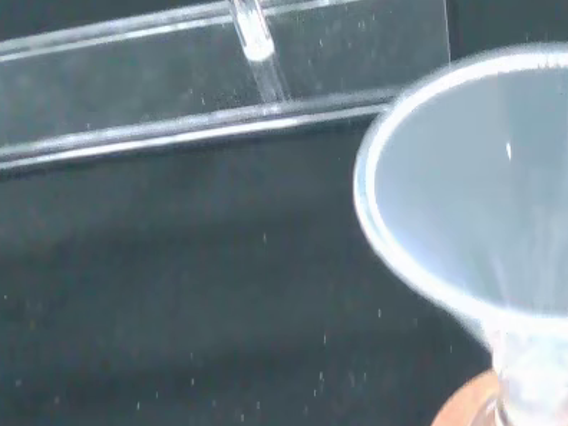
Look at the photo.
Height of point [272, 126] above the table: 0.0 centimeters
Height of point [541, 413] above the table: 8.1 centimeters
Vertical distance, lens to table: 29.7 centimeters
